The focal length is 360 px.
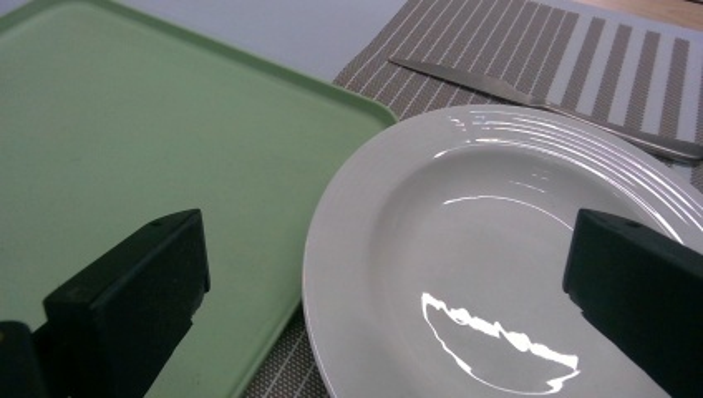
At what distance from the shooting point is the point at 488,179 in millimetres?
220

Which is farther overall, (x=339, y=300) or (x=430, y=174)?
(x=430, y=174)

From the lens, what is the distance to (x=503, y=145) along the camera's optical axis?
0.715 feet

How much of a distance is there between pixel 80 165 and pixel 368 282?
0.709 ft

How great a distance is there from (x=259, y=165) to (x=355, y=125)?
0.245ft

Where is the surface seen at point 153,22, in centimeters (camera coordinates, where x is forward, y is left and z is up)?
(32.5, 17.9, 16.0)

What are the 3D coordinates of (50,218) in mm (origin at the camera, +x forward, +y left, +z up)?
(224, 188, -12)

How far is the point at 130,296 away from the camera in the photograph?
61 millimetres

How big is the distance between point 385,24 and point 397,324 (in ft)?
0.898

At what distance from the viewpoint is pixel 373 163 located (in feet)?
0.671

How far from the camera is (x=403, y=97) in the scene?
0.281m

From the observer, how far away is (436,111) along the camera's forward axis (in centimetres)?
22.4

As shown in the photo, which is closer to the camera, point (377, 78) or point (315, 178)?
point (315, 178)

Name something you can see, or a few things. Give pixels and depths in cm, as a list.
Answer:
- slim metal table knife (531, 95): 28.1 cm

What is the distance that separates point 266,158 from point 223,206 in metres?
0.045

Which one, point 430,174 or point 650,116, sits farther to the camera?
point 650,116

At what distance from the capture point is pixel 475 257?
7.83 inches

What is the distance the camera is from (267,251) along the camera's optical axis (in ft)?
0.691
